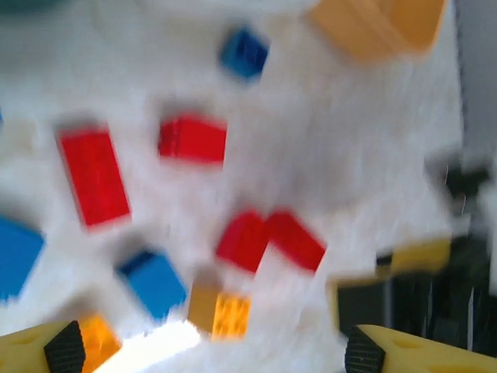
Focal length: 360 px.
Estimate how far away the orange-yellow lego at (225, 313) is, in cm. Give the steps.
Real size ≈ 4.7 cm
Opposite edges: (189, 309), (248, 317)
Size in the image = √((248 - 189)² + (317 - 309)²) = 60 px
Distance = focal length × real size / size in the image = 360 × 4.7 / 60 = 28.2 cm
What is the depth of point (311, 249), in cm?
33.4
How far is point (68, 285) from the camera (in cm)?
24.6
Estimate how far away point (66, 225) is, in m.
0.24
